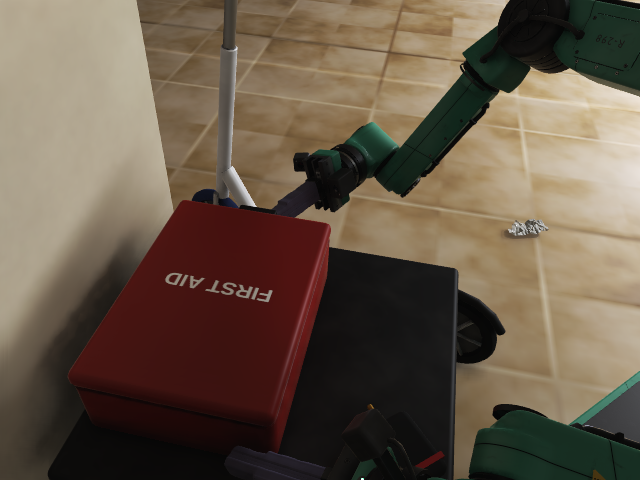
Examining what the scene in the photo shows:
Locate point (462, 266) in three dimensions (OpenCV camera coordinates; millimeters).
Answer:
(412, 77, 1588)

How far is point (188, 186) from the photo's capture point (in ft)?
5.975

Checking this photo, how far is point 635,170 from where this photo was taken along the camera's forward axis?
2003 millimetres

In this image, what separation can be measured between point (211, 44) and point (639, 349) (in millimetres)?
2240

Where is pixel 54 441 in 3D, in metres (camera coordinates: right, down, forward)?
(-0.291, 0.221, 0.602)

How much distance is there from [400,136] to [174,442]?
5.709 feet

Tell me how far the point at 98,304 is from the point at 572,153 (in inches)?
75.42

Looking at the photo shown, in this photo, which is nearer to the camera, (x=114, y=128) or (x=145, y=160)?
(x=114, y=128)

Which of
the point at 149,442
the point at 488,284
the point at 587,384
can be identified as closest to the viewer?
the point at 149,442

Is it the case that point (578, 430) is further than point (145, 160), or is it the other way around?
point (145, 160)

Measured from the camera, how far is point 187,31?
2.798 metres

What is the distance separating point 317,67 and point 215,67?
0.467 metres

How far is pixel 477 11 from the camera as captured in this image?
3.193m

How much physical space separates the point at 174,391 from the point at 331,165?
15.73 inches

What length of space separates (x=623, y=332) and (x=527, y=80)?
4.864 ft

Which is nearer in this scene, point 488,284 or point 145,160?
point 145,160

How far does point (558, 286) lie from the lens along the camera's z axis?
5.062 ft

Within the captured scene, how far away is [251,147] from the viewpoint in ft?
6.606

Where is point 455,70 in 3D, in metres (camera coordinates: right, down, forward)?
(0.637, -0.797, 2.580)

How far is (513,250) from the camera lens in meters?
1.649

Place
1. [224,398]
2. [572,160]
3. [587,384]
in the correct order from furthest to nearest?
[572,160] > [587,384] > [224,398]

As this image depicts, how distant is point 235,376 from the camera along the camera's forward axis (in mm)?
510

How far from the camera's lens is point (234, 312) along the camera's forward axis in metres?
0.568
